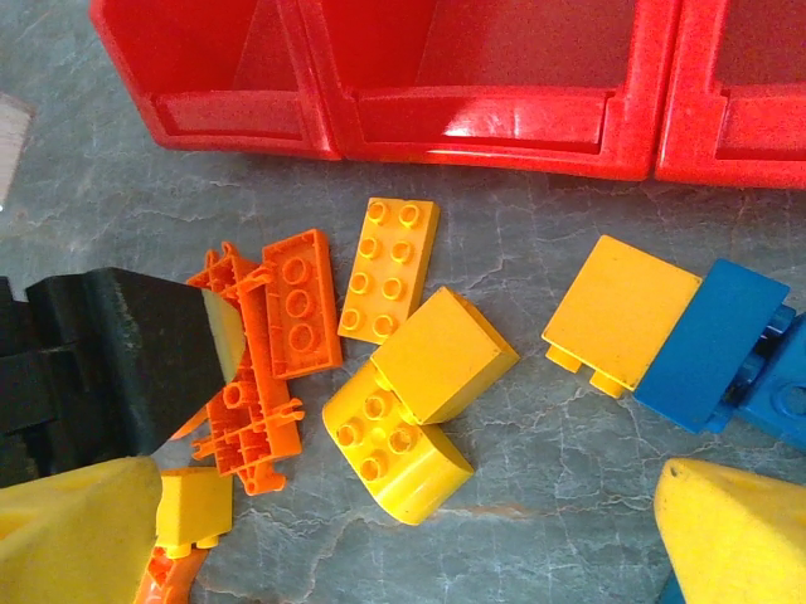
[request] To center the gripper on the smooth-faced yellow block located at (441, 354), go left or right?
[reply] right
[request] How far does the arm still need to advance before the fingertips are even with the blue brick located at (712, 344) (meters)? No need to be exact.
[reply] around 0.05 m
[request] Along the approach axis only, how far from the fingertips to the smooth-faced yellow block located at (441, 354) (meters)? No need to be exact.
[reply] around 0.08 m
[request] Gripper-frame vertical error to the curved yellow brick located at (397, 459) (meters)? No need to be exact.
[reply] 0.06 m down
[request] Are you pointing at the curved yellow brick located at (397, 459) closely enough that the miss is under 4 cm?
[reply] no
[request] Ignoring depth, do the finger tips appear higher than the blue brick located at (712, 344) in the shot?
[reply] no
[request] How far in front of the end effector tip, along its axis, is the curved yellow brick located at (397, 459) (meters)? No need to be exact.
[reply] around 0.07 m
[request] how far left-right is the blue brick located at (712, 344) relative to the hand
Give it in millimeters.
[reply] 85 mm to the right
